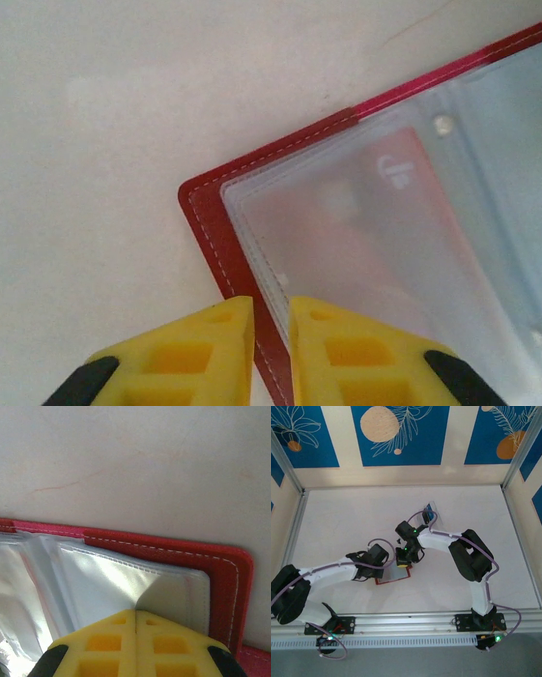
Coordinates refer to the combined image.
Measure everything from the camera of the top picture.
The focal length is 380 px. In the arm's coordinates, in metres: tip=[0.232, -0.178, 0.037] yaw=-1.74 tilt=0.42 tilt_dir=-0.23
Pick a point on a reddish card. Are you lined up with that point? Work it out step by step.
Reddish card: at (387, 201)
Where the gripper would land: (269, 284)
Offset right in the image ~ 0.036 m
Offset up in the image ~ 0.025 m
Image right, in the arm's axes = (cos(yaw), sin(yaw)) = (cos(-1.74), sin(-1.74)) = (-0.168, -0.986)
Image up, in the arm's axes = (-sin(yaw), cos(yaw)) = (0.986, -0.168)
Move = offset right * image right + offset up * image up = 0.036 * (-0.168, -0.986) + 0.025 * (0.986, -0.168) = (0.019, -0.040) m
Goal = tip + move = (0.232, -0.178) + (0.019, -0.040) = (0.251, -0.218) m
Distance to move = sqrt(0.019**2 + (-0.040)**2) = 0.044 m
Lined up (within 0.02 m)? 0.044 >= 0.02, so no
